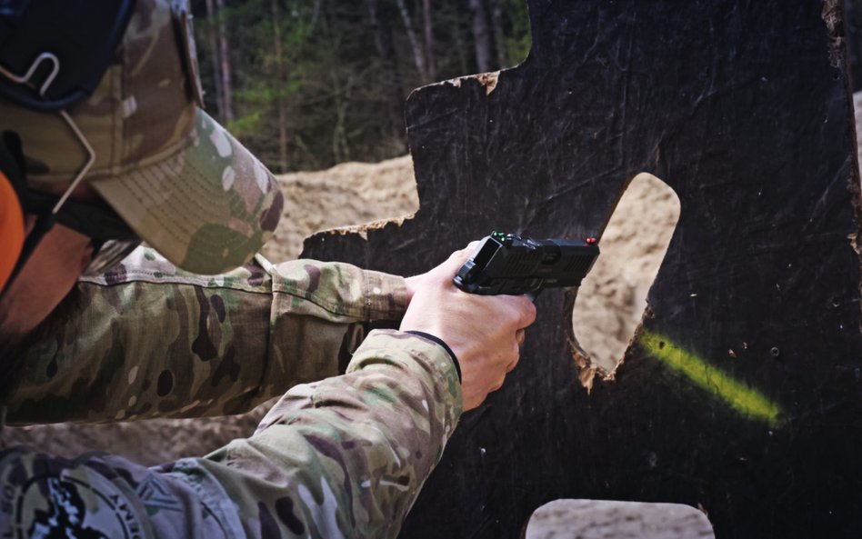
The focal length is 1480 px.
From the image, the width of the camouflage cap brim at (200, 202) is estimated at 0.16 meters.
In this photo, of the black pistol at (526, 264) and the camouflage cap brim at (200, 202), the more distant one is the black pistol.
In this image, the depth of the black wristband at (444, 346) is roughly 1.44 meters.
